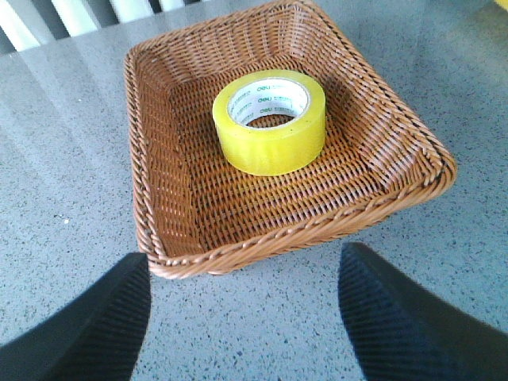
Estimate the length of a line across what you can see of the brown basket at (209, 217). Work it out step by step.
Physical span ≈ 23.7 cm
Edges: (133, 172), (392, 91)
Span in the image = sqrt((392 - 133)^2 + (172 - 91)^2) = 271 px
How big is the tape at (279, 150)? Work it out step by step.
Physical span ≈ 10.2 cm
Edges: (215, 122), (325, 122)
Span in the image = 325 - 215 = 110 px
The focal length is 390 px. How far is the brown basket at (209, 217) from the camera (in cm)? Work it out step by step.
Depth = focal length * physical span / span in the image = 390 * 23.7 / 271 = 34.1 cm
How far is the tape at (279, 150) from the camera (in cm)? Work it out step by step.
Depth = focal length * physical span / span in the image = 390 * 10.2 / 110 = 36.2 cm
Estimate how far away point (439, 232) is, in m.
0.324
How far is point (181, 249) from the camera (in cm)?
30.0
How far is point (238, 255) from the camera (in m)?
0.260
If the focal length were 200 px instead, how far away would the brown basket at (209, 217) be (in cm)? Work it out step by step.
Depth = focal length * physical span / span in the image = 200 * 23.7 / 271 = 17.5 cm
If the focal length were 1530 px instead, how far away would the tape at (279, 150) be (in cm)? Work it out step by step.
Depth = focal length * physical span / span in the image = 1530 * 10.2 / 110 = 141.9 cm
